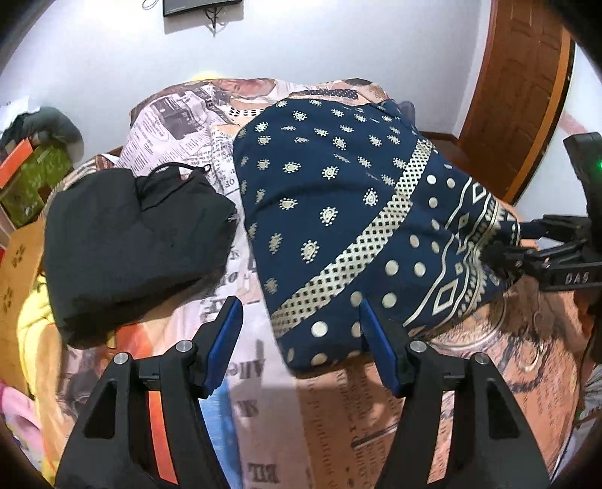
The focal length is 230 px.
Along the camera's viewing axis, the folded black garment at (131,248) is 182 millimeters out.
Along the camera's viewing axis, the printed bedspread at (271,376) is 159 millimeters out.
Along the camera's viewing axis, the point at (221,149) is 323 millimeters out.
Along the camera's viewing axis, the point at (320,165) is 142 millimeters out.
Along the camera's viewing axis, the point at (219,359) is 75 millimeters out.
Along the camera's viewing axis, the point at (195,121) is 390 millimeters out.
